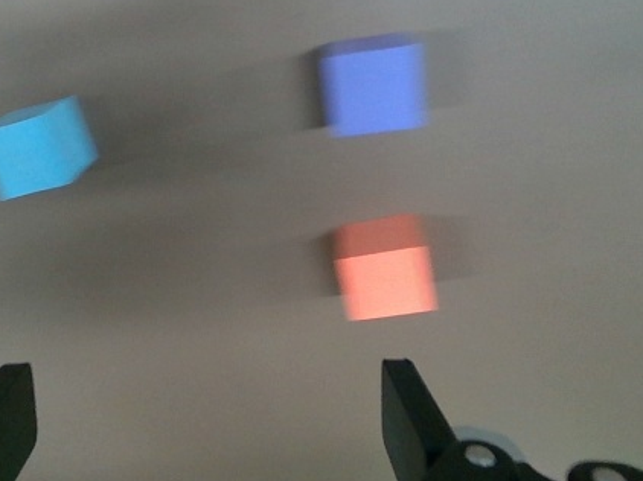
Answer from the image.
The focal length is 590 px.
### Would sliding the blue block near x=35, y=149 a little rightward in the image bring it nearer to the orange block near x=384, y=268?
Yes.

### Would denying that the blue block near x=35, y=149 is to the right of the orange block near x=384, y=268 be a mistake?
No.

